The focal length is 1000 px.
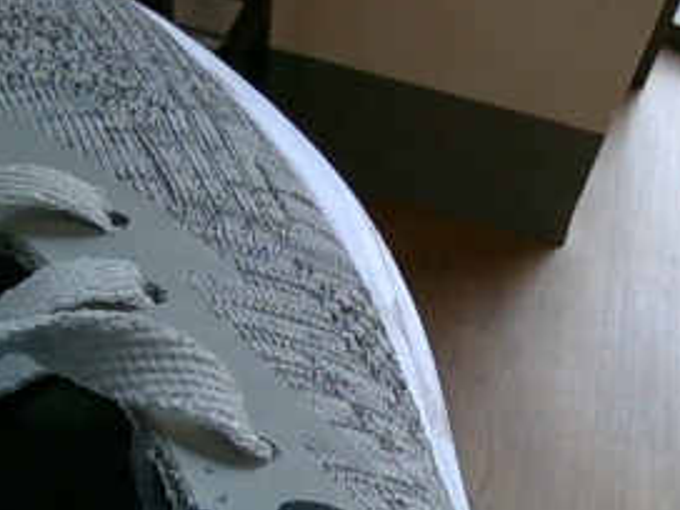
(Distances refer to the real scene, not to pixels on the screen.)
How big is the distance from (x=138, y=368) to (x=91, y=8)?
95 millimetres

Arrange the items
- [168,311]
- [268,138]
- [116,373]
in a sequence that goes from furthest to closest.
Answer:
[268,138], [168,311], [116,373]

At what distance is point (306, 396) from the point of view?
0.11 m

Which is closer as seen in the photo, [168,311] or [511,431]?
[168,311]

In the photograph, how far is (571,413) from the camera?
708mm

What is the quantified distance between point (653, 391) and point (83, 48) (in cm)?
65.1

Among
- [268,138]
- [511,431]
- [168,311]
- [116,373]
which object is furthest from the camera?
[511,431]

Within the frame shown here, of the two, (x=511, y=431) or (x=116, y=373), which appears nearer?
(x=116, y=373)

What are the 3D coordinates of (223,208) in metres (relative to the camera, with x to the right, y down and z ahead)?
(-0.016, -0.006, 0.140)

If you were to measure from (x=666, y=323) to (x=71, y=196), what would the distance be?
28.53 inches

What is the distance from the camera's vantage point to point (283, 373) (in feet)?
0.36

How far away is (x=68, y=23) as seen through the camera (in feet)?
0.54

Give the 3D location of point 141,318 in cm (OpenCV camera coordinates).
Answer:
(-1.9, 0.6, 9.4)

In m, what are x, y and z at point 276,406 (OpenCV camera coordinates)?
(-0.006, 0.016, 0.101)

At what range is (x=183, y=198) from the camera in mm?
140

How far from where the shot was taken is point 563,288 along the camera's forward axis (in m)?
0.80

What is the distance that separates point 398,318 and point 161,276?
35 mm

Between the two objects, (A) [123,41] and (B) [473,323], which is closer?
(A) [123,41]

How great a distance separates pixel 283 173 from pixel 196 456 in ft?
0.23

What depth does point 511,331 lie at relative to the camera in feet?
2.48

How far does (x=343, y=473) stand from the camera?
3.69 inches

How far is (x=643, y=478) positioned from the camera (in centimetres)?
67.8

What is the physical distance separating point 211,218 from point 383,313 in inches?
1.05
